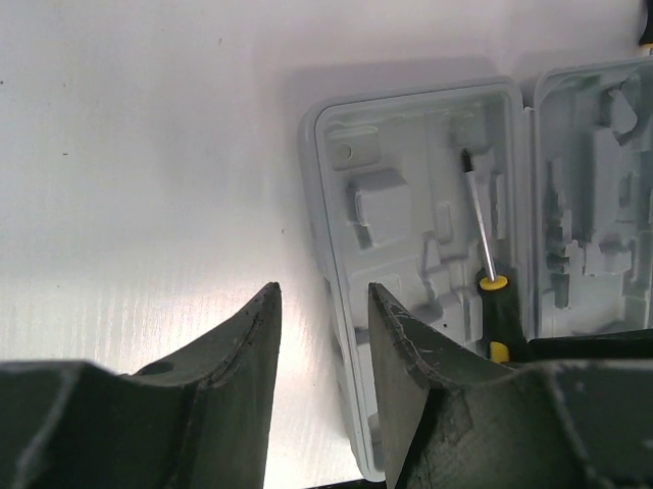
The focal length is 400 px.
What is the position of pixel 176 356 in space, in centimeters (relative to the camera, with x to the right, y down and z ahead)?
(-3.2, 2.4, 8.4)

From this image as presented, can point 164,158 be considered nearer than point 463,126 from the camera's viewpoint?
Yes

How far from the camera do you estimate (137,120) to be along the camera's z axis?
15.6cm

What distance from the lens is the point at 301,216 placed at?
0.191 meters

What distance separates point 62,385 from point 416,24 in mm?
213

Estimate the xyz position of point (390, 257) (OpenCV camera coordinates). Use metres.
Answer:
(0.032, 0.006, 0.208)

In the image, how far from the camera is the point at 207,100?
6.48 inches

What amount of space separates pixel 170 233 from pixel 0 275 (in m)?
0.063

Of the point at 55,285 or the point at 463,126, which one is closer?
the point at 55,285

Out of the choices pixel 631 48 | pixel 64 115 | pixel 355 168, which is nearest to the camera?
pixel 64 115

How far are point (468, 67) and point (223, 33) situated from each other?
0.129 metres

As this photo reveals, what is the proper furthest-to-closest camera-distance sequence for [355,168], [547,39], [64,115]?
1. [547,39]
2. [355,168]
3. [64,115]

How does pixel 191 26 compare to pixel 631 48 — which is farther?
pixel 631 48

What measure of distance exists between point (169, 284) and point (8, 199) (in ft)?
0.216

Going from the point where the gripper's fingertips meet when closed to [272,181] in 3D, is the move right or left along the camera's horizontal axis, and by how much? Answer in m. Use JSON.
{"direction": "left", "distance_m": 0.024}

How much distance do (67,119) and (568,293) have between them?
286 millimetres

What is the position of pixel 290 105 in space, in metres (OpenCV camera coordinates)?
(-0.018, -0.063, 0.179)

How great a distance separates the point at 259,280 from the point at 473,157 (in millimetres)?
129

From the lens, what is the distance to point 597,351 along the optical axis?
0.197 m

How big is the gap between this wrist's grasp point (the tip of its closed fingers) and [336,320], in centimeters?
4.6

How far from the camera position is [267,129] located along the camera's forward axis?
6.96 inches

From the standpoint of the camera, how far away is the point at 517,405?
0.039 metres

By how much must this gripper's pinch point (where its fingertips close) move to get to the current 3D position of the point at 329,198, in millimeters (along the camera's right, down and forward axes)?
(2, -40, 31)

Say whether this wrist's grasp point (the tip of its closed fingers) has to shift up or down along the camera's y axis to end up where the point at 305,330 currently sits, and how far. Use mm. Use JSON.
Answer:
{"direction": "down", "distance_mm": 25}

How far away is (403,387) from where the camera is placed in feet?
0.262

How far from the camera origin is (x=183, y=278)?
0.574 ft

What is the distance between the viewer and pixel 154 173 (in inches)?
6.40
